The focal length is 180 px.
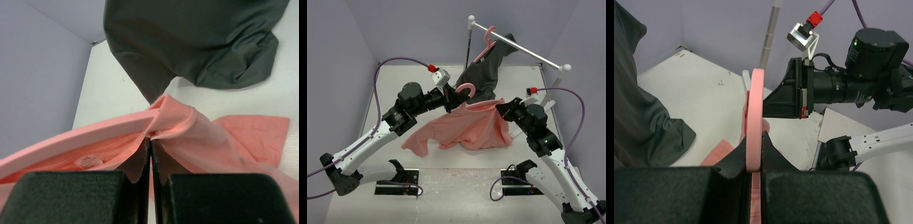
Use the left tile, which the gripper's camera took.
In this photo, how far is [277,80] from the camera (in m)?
0.341

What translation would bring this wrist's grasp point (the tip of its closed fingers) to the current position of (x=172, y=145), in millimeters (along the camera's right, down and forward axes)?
(18, 7, 5)

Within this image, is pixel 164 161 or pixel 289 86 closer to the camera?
pixel 164 161

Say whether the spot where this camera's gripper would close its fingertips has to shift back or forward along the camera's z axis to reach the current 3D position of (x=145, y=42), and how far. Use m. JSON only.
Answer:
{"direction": "forward", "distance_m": 0.195}

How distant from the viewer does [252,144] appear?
0.333 meters

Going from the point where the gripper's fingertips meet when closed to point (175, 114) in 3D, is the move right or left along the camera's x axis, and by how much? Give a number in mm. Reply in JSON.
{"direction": "right", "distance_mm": 19}

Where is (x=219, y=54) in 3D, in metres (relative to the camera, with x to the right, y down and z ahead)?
(0.151, -0.139, 0.417)

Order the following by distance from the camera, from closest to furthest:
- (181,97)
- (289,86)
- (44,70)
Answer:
(289,86) → (181,97) → (44,70)

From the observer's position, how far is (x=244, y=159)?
12.57 inches

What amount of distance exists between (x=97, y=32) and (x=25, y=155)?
848 millimetres

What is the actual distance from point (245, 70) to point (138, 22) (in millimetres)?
231

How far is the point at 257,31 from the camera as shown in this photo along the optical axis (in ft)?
1.185

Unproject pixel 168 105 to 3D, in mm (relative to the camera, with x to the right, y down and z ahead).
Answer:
(11, -7, 137)

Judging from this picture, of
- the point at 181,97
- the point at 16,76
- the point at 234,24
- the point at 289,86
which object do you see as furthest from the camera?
the point at 16,76

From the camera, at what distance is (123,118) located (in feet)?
0.460

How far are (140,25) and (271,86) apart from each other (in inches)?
10.53

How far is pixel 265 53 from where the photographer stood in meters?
0.348

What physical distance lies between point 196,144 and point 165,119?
0.049 metres

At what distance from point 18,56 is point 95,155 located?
779 mm

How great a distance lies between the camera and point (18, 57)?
716mm

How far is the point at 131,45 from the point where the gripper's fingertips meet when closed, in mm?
242

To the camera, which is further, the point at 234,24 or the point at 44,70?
the point at 44,70

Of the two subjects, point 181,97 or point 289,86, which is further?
point 181,97

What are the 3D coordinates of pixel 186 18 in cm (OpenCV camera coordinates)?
(6.3, -18.1, 34.2)

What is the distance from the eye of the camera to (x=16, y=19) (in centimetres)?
72.0

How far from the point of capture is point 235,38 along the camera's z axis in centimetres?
39.3

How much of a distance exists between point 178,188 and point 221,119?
37.8 cm
